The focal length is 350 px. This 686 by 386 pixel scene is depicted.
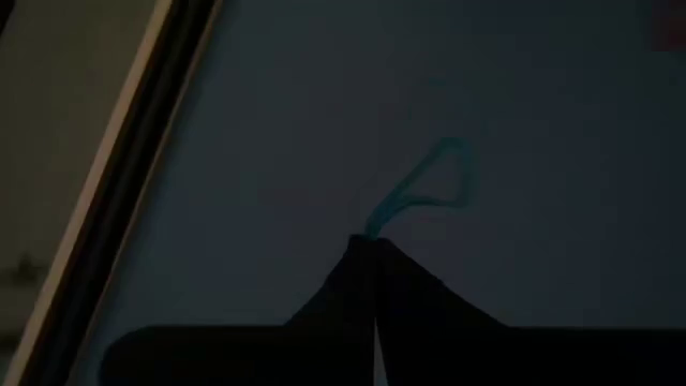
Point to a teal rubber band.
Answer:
(434,182)

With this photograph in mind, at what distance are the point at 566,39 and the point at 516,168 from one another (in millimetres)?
112

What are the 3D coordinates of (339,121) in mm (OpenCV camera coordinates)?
(-5, -58, 269)

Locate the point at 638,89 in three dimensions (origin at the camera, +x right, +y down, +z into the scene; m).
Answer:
(0.233, -0.085, 0.273)

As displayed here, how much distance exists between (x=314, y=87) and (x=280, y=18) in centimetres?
6.1

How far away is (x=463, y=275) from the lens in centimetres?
26.7

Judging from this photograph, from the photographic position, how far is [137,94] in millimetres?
251

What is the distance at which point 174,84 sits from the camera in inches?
10.32

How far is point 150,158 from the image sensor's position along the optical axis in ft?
0.865

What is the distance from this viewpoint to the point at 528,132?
0.888ft

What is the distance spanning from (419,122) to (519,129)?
0.079 meters

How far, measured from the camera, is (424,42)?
0.891ft

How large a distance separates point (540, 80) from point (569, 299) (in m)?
0.173

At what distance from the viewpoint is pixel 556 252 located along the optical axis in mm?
268

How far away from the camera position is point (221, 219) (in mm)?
265
